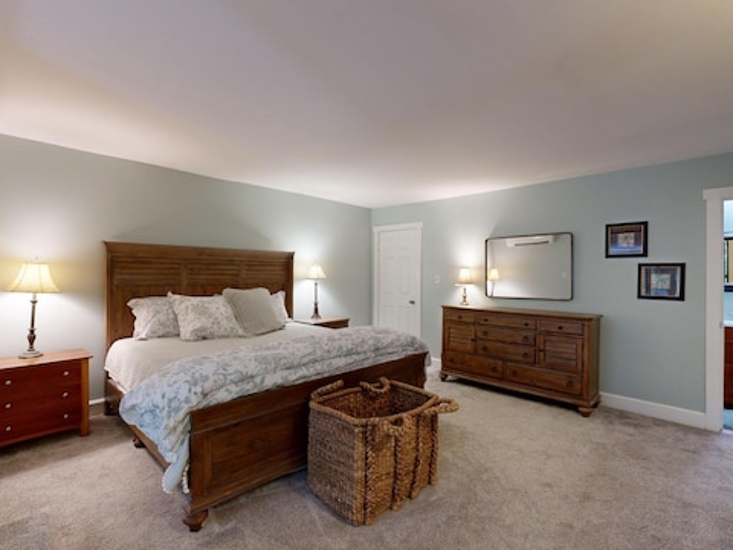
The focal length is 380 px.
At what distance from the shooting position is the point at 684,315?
3401 millimetres

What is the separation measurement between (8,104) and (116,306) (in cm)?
169

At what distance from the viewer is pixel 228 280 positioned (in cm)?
420

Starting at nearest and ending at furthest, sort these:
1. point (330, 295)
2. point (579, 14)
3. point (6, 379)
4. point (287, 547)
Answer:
point (579, 14), point (287, 547), point (6, 379), point (330, 295)

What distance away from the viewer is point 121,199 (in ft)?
11.7

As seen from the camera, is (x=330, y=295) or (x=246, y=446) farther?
(x=330, y=295)

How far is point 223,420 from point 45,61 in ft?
6.70

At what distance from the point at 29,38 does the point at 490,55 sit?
2129 mm

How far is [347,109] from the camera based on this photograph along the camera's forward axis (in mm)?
2438

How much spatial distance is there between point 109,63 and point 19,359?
2.26m

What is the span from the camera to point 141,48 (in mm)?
1802

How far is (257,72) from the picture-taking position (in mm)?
2020

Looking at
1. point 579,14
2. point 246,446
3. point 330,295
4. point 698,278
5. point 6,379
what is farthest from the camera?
point 330,295

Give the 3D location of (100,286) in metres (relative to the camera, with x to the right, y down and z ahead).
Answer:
(-2.39, 0.10, 3.44)

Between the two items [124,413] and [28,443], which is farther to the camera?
[28,443]

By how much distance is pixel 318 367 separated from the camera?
252cm

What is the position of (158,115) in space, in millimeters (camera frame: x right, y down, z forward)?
(-1385, -1061, 2553)

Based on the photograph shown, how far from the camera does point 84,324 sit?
3361 millimetres

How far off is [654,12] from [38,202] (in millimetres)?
4154

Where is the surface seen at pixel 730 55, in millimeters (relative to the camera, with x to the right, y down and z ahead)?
(1721, -1035, 1801)

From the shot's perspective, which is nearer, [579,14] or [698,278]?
[579,14]

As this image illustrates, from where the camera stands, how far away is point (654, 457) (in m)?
2.73

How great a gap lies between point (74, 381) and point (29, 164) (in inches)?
69.6
